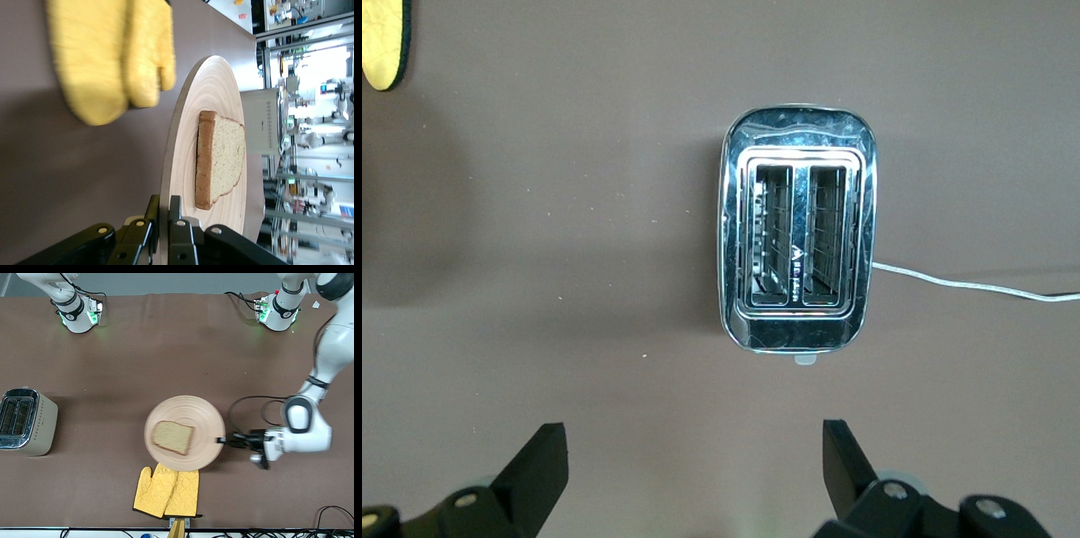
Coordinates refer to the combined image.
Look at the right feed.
> how far left right up down to get on the toaster at (797, 260)
87 mm to the right, 39 mm up
> How far forward is the toaster at (797, 260), measured from the fingertips along where the gripper points?
approx. 272 mm
